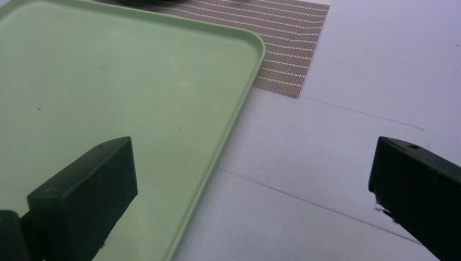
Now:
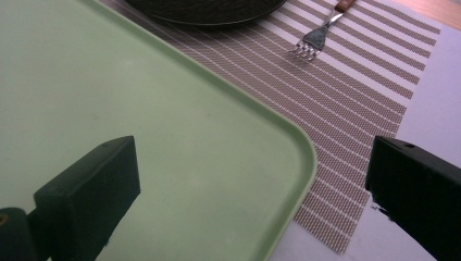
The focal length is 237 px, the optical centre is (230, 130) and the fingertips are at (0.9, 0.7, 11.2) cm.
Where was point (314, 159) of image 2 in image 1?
[263, 47]
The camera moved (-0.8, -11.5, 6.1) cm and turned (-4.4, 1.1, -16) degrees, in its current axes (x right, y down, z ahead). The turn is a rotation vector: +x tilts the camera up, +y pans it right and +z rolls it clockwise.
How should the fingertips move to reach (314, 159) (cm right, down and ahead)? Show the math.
Same point in image 1: (263, 47)
Lens distortion: small
Corrected for the turn = (263, 47) rotated by (4.4, -1.1, 16) degrees = (284, 39)
Shift in y = 39 - 159 = -120 px
Pixels from centre = 39 - 130 = -91 px
Depth = (focal length * move down - pixels from centre * move ahead) / shift = (237 * (-11.5) - (-91) * 6.1) / (-120) = (-2725.5 - (-555.1)) / (-120) = -2170.4 / (-120) = 18.1 cm
Right of the camera = (x - centre x) * depth / focal length = (314 - 230) * 18.1 / 237 = 6.4 cm
Down from the camera = (y - centre y) * depth / focal length = (159 - 130) * 18.1 / 237 = 2.2 cm
From the fingertips = (right, down, depth) - fingertips = (6.4, 2.2, 18.1) - (0.9, 0.7, 11.2) = (5.5, 1.5, 6.9) cm
Between the fingers? no
